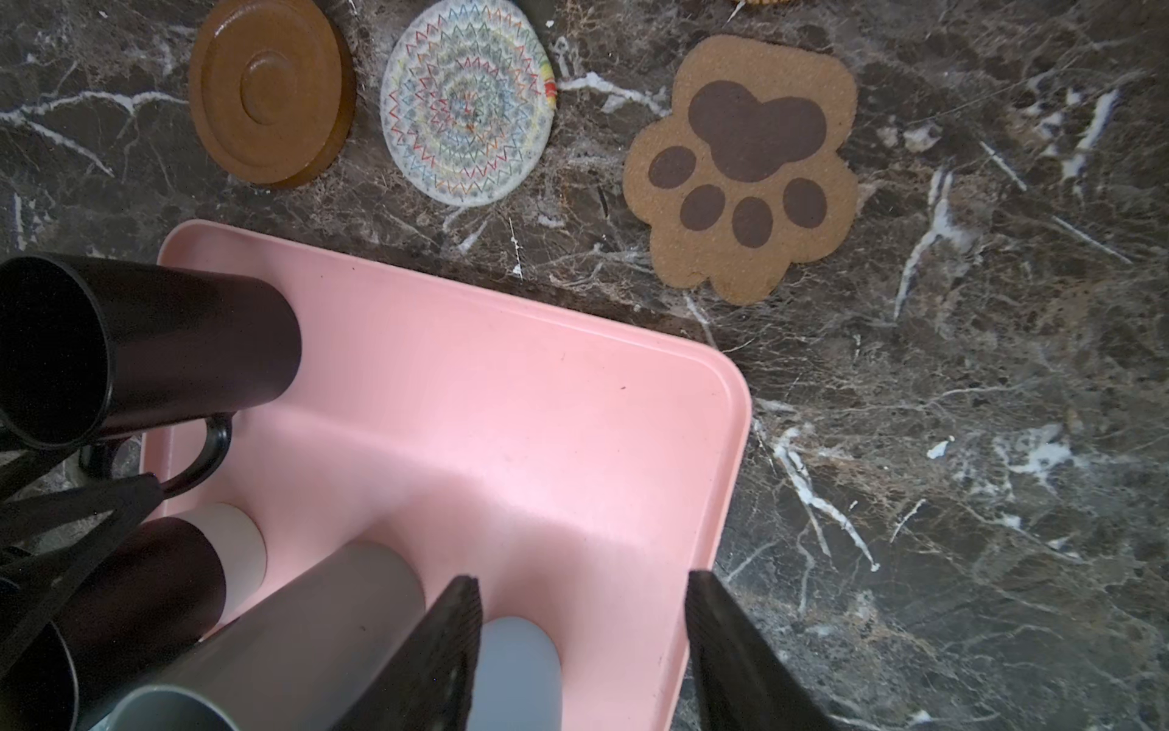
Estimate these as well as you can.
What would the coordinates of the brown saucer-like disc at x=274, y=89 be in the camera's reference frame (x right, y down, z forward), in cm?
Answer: (-19.0, -15.7, 25.2)
